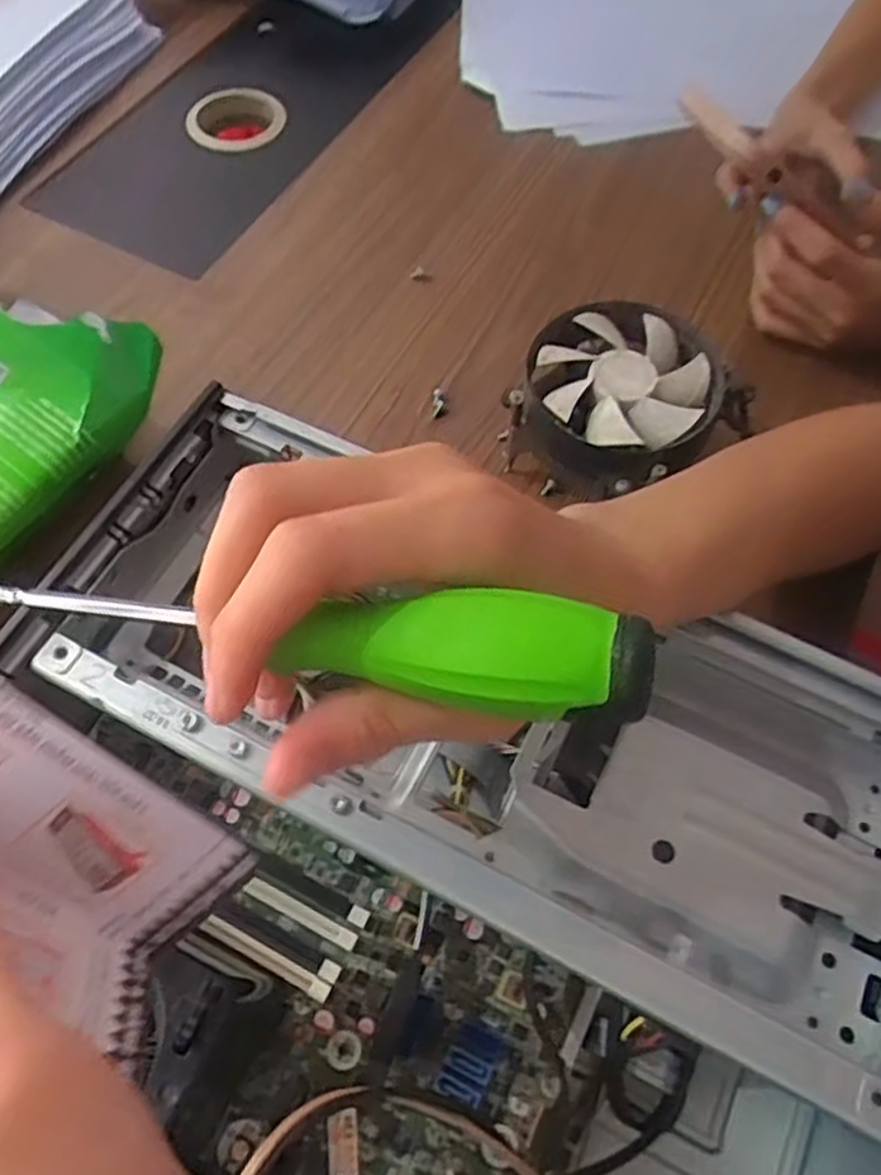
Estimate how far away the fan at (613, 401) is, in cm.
41.7
